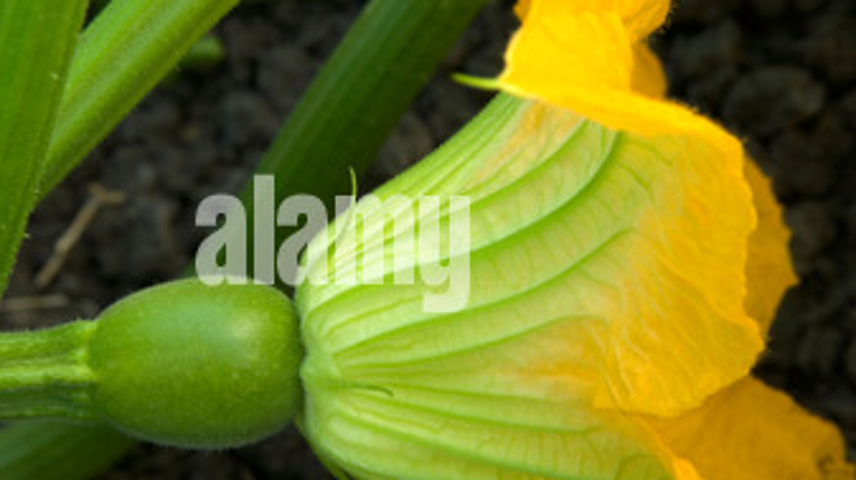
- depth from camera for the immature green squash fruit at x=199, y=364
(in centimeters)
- Approximately 45.6cm.
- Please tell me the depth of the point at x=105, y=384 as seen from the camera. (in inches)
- 18.1in, roughly.
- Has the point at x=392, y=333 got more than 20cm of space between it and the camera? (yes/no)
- yes
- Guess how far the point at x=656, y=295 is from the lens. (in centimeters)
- It's about 42.5cm away.
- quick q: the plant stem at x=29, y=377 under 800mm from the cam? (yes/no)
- yes
